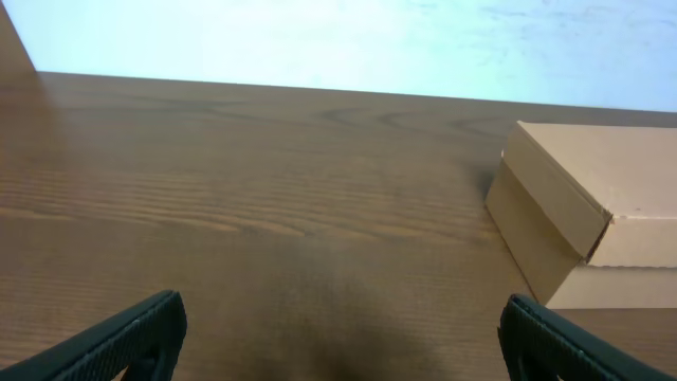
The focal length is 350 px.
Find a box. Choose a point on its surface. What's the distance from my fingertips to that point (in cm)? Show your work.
Where the fingertips would meet: at (337, 312), depth ≈ 9.5 cm
Box: at (582, 199), depth ≈ 22.8 cm
Ahead = object depth − fingertip depth = 22.8 − 9.5 = 13.3 cm
Right of the fingertips ≈ 16.3 cm
Down from the fingertips ≈ -2.8 cm
Straight-line distance = √(ahead² + right² + down²) = √(13.3² + 16.3² + (-2.8)²) = 21.2 cm
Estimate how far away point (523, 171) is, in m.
0.294
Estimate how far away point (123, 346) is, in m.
0.073
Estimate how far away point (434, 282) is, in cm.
29.1
